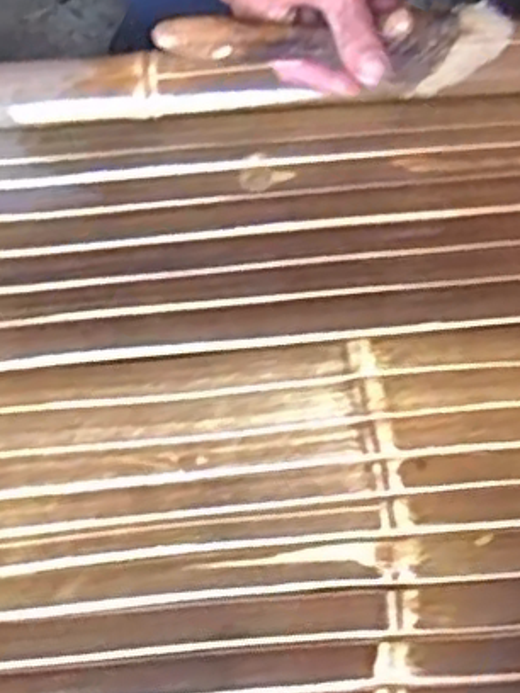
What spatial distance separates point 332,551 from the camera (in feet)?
1.841

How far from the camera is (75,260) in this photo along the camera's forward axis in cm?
63.0

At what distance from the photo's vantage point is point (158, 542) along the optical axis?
1.863ft

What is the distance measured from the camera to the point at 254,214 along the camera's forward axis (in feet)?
2.070

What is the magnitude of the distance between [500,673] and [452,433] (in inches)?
5.32

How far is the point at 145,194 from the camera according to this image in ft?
2.114

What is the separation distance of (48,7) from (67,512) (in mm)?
740

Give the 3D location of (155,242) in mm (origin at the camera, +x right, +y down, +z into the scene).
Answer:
(-68, -68, 629)

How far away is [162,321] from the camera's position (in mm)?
610

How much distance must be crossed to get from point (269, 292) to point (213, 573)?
17.5 centimetres

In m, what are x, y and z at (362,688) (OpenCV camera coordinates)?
(0.056, 0.185, 0.531)

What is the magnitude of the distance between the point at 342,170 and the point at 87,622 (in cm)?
32.3

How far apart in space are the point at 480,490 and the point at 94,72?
0.378 meters

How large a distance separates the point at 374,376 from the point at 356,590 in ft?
0.417

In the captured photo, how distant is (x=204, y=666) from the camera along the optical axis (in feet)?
1.790

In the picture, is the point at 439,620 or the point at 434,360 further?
the point at 434,360

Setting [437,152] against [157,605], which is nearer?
[157,605]

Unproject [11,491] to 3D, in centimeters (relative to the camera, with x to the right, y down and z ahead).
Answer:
(-14.7, 8.5, 58.1)

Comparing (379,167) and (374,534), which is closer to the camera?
(374,534)

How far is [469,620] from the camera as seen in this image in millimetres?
543

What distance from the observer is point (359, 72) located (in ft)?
1.506
